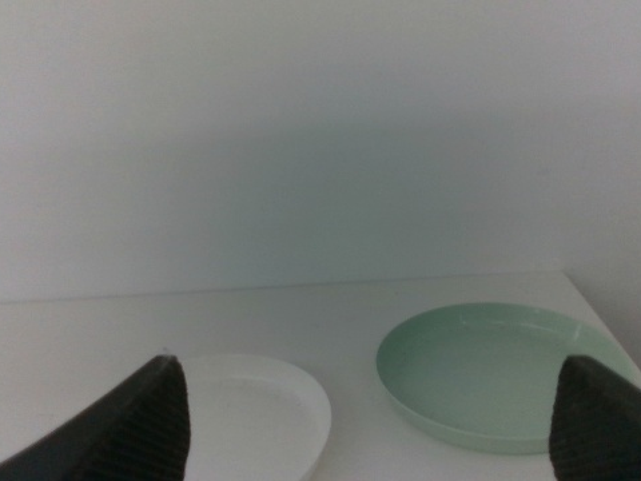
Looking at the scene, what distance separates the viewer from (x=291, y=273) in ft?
2.172

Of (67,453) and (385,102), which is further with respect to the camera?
(385,102)

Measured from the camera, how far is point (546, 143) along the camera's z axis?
605 millimetres

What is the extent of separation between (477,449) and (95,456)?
0.366 meters

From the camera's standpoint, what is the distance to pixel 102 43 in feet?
1.853

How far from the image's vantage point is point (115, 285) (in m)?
0.662

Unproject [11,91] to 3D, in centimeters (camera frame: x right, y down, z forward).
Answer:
(-29.3, -14.2, 58.6)

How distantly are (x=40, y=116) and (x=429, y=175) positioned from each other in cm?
38.7

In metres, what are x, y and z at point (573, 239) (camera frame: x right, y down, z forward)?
(0.272, -0.001, 0.644)

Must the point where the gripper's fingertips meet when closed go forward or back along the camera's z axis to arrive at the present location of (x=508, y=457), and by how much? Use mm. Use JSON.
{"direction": "forward", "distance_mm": 278}

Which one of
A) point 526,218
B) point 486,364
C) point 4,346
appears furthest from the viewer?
point 526,218

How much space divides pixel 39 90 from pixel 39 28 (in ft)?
0.185

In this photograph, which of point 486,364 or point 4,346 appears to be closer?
point 486,364

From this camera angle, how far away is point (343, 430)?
431 mm

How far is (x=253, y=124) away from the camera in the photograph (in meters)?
0.600

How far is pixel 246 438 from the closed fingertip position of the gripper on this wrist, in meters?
0.335

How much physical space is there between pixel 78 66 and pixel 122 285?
22.9cm

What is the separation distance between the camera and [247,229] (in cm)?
64.0

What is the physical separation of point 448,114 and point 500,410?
0.294 metres

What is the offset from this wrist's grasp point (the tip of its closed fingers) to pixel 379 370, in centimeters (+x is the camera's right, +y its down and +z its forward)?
(3.6, 7.0, 35.0)

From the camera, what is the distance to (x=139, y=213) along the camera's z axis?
63.0 centimetres

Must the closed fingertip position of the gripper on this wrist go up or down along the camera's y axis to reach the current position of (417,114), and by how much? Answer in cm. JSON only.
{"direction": "up", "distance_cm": 15.6}

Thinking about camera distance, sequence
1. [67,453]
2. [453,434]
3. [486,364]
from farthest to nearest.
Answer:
[486,364] → [453,434] → [67,453]

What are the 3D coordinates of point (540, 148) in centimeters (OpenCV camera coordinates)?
(22.2, -9.3, 60.7)

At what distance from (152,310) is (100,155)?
16.3 centimetres

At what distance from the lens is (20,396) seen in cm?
48.4

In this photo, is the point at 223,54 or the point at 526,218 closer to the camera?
the point at 223,54
